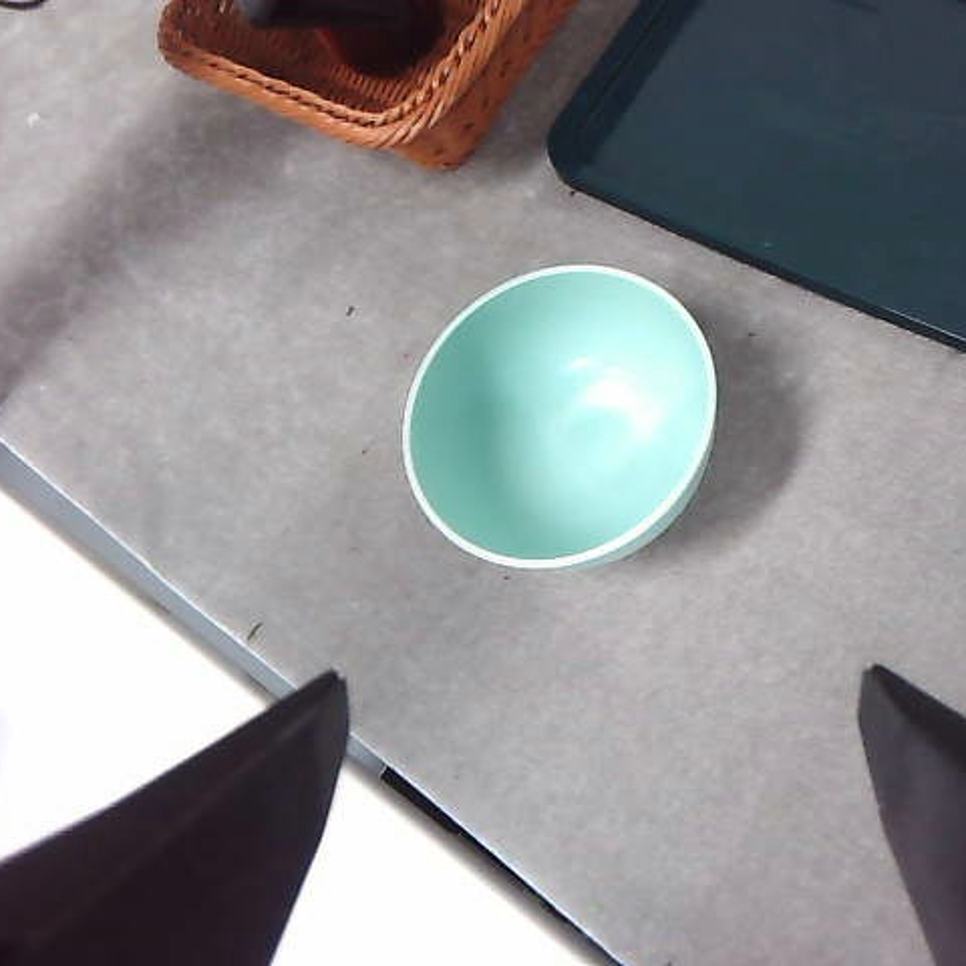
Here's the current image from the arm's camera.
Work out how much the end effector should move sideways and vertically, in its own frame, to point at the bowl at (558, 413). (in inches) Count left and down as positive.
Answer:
[0.8, 1.6]
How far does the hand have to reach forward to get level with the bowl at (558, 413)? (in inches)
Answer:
10.5
